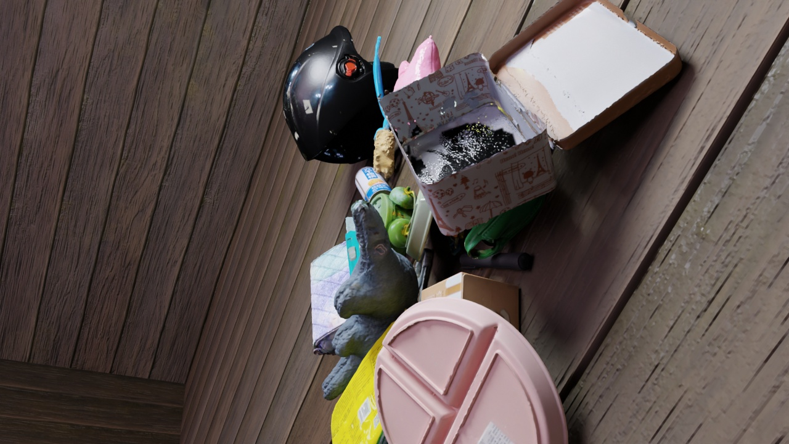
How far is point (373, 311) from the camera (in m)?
0.745
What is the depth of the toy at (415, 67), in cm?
93.7
